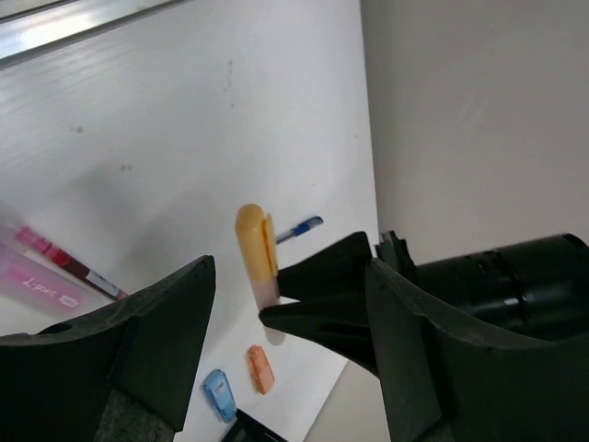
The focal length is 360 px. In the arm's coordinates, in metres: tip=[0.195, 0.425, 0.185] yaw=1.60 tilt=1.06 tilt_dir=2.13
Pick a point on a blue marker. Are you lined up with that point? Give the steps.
Blue marker: pixel (311, 223)
Going straight down, the gripper lands at: (73, 188)
Gap right in the picture ≈ 0.277 m
Gap up in the picture ≈ -0.127 m
Picture right, in the arm's axes = (cos(yaw), sin(yaw)) = (cos(1.60), sin(1.60)) = (-0.029, 1.000)
Picture up, in the arm's axes = (-sin(yaw), cos(yaw)) = (-1.000, -0.029)
Move = gap right × picture right + gap up × picture up = 0.277 × (-0.029, 1.000) + (-0.127) × (-1.000, -0.029) = (0.119, 0.281) m
New position = tip + move = (0.195, 0.425) + (0.119, 0.281) = (0.314, 0.706) m
Distance to move = √(0.119² + 0.281²) = 0.305 m
Lined up (within 0.02 m)? 0.305 ≥ 0.02, so no
